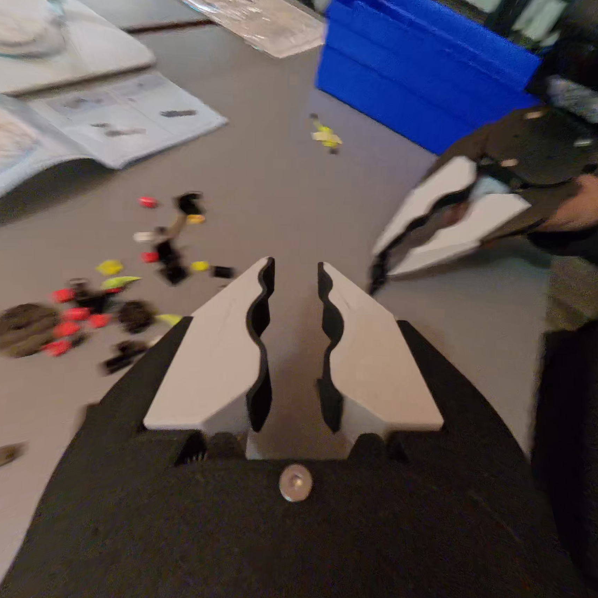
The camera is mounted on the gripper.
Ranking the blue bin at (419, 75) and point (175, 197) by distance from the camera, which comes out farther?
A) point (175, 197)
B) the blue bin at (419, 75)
B) the blue bin at (419, 75)
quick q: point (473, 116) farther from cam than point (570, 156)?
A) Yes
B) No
A) Yes
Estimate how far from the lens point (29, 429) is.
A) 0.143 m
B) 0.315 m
A) 0.143 m
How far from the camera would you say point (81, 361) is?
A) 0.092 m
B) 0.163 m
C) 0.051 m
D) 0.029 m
B) 0.163 m
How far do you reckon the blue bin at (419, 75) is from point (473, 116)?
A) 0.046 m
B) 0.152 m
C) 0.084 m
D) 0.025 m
C) 0.084 m
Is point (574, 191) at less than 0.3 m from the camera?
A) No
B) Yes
B) Yes
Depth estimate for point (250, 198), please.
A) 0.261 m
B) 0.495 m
A) 0.261 m
